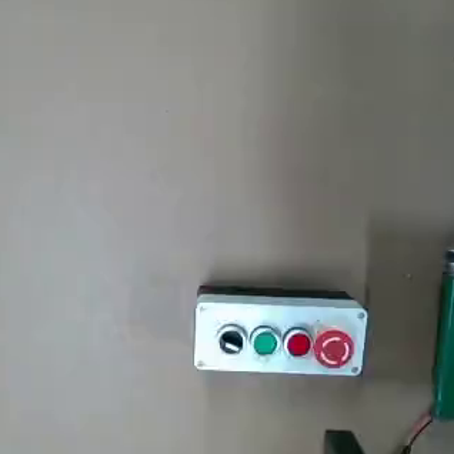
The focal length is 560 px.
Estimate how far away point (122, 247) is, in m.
0.606
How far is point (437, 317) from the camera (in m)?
0.615
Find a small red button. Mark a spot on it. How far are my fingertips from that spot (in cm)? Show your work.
Where the fingertips would meet: at (164, 439), depth ≈ 15.6 cm
Small red button: at (336, 347), depth ≈ 53.9 cm
Forward = object depth − fingertip depth = 53.9 − 15.6 = 38.3 cm
Right of the fingertips ≈ 14.7 cm
Down from the fingertips ≈ 3.5 cm
Total distance = √(forward² + right² + down²) = √(38.3² + 14.7² + 3.5²) = 41.2 cm
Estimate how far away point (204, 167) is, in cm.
58.7
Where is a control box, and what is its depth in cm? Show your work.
Location: (250, 330)
Edge pixels: (196, 327), (364, 335)
Size in pixels = √((364 − 196)² + (335 − 327)²) = 168 px
Physical size ≈ 16.8 cm
Distance from the camera = focal length × physical size / size in pixels = 560 × 16.8 / 168 = 56.0 cm
